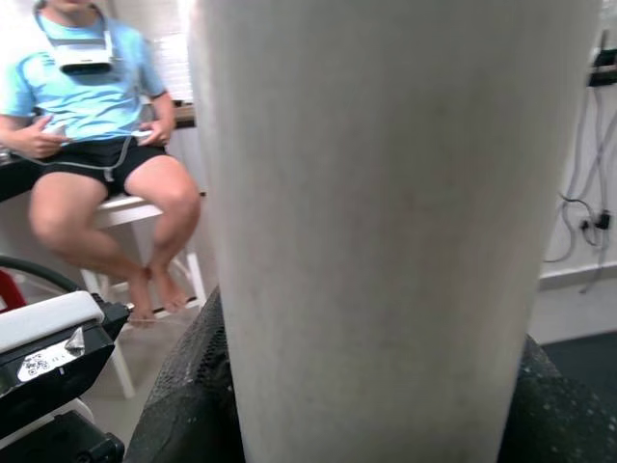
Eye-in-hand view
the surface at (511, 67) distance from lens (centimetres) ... 4.4
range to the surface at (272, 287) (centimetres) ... 5.7
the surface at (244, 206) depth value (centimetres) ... 5.5
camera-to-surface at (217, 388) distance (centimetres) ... 6.3
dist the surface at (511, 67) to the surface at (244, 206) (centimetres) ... 3.7
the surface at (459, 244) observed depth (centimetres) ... 5.0
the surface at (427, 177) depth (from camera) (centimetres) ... 4.7
